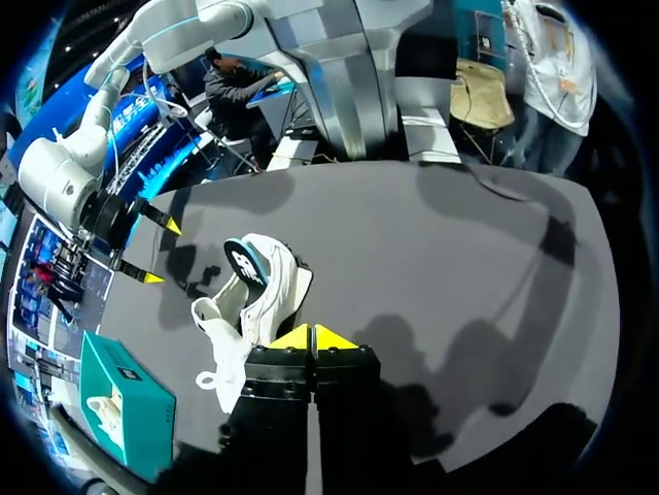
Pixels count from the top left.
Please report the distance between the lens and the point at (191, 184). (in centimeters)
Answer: 216.2cm.
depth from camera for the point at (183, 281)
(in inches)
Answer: 17.8in.
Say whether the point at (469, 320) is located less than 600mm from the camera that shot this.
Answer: Yes.
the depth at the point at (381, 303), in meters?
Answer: 0.313m.
